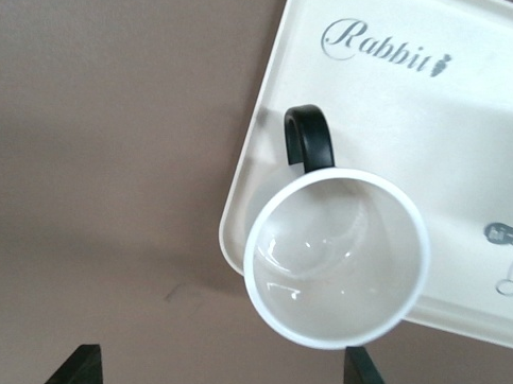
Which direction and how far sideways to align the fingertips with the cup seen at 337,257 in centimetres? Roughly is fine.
right 7
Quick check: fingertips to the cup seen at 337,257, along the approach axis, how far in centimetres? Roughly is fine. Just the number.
13
